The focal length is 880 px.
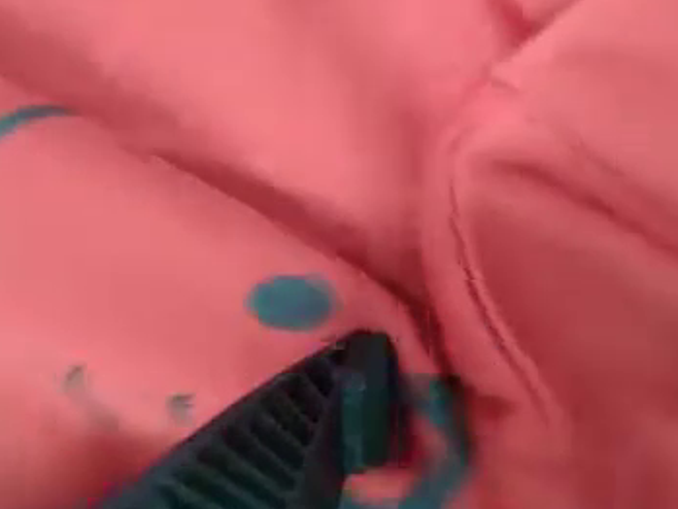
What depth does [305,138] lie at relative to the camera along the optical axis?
0.429 ft

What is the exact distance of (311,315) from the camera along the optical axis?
0.134 m

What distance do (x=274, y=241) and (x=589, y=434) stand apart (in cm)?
5.5

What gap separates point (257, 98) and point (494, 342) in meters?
0.050

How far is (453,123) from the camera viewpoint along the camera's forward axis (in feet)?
0.413

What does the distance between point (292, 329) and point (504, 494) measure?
0.041 m

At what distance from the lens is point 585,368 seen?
0.420ft

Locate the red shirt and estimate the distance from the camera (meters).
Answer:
(199,101), 0.133 meters

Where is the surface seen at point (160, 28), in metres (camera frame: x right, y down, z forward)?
(-0.026, -0.033, 0.132)

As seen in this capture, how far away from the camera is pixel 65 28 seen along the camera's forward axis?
0.135 meters

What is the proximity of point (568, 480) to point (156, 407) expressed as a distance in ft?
0.206

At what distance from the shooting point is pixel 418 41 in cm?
12.6

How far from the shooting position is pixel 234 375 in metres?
0.135

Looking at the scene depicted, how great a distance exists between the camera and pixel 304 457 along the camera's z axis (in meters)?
0.107

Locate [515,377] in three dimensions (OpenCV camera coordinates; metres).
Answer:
(0.026, 0.018, 0.129)
